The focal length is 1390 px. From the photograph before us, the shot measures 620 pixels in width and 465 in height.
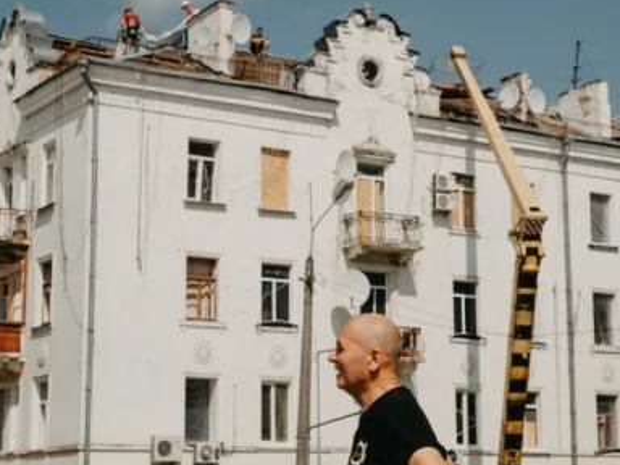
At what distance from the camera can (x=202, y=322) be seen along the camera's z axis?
3570cm

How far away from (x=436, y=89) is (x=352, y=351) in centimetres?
3539

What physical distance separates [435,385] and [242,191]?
7723mm

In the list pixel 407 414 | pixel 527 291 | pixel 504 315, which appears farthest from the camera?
pixel 504 315

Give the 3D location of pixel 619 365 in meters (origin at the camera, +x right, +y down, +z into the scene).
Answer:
(9.42, 4.06, 42.33)

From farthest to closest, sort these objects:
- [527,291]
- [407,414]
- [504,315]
[504,315] > [527,291] > [407,414]

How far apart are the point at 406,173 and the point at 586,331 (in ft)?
25.3

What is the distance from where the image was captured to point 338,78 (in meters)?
38.9

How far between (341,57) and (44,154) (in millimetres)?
8650

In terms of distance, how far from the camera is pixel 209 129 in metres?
36.7

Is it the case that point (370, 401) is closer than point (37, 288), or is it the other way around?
point (370, 401)

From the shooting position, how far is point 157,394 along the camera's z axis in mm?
34699

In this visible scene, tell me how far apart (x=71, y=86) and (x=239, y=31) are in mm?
5471

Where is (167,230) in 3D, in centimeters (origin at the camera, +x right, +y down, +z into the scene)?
(-365, -6, 3563)

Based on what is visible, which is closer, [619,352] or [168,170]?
[168,170]

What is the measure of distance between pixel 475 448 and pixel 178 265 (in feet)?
33.5

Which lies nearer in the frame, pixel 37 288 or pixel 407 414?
pixel 407 414

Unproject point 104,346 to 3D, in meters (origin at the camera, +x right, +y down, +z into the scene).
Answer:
(-5.06, 2.80, 34.27)

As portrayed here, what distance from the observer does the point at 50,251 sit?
119 feet

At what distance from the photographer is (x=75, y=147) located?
3582 centimetres

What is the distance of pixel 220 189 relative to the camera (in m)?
36.6

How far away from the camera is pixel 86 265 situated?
34.6 m

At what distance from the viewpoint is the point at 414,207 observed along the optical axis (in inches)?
1547
